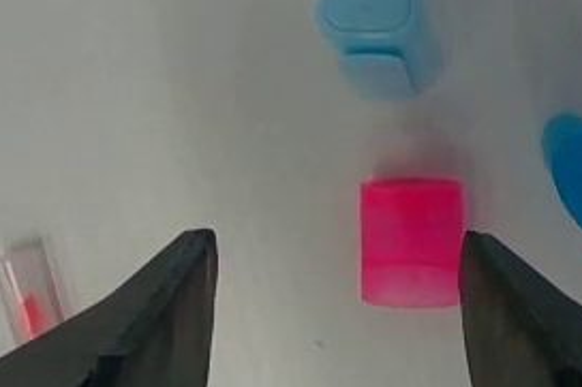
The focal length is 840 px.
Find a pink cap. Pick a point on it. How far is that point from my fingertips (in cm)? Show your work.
Where the fingertips would meet: at (336, 253), depth: about 14.9 cm
Pink cap: at (411, 214), depth: about 20.7 cm
Ahead = object depth - fingertip depth = 20.7 - 14.9 = 5.8 cm
Right of the fingertips: about 1.8 cm
Down from the fingertips: about -0.2 cm
Straight-line distance = sqrt(ahead^2 + right^2 + down^2) = sqrt(5.8^2 + 1.8^2 + (-0.2)^2) = 6.1 cm
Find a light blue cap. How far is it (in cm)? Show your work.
Pixel: (373, 22)
Edges: (338, 53), (426, 26)
Apparent size = sqrt((426 - 338)^2 + (53 - 26)^2) = 92 px
Real size: about 1.9 cm
Depth = focal length * real size / apparent size = 840 * 1.9 / 92 = 17.3 cm
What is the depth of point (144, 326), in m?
0.100
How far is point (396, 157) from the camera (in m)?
0.219
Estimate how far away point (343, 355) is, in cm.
23.0
